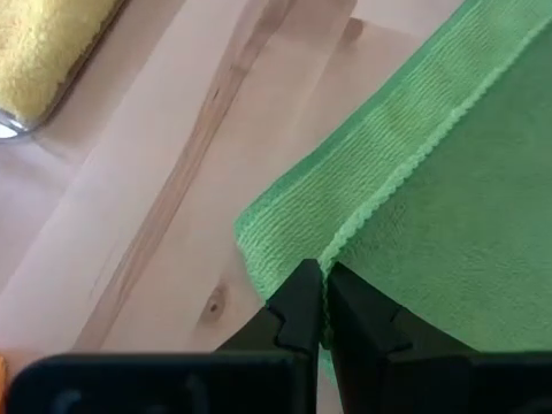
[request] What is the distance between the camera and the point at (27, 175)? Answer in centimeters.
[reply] It's roughly 18.4 centimeters from the lens.
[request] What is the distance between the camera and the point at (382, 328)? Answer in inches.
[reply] It's roughly 2.6 inches from the lens.
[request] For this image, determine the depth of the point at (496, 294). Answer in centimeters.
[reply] Around 13.8 centimeters.
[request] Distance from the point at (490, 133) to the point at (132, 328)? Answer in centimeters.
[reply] 17.1 centimeters or so.
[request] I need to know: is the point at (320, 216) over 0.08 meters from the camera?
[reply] yes
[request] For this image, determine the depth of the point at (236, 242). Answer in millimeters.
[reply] The camera is 160 millimeters from the point at (236, 242).
